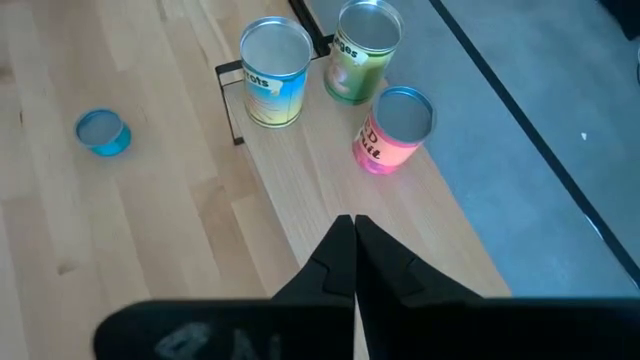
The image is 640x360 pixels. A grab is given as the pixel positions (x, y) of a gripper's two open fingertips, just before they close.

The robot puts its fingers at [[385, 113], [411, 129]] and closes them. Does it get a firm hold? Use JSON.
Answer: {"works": false, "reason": "too_narrow"}

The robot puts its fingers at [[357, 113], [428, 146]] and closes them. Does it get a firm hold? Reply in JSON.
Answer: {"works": true}

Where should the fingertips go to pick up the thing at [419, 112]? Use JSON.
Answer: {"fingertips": [[359, 107], [427, 153]]}

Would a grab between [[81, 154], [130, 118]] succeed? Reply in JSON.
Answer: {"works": true}

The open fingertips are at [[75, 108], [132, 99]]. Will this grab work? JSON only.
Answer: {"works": false, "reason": "misses"}

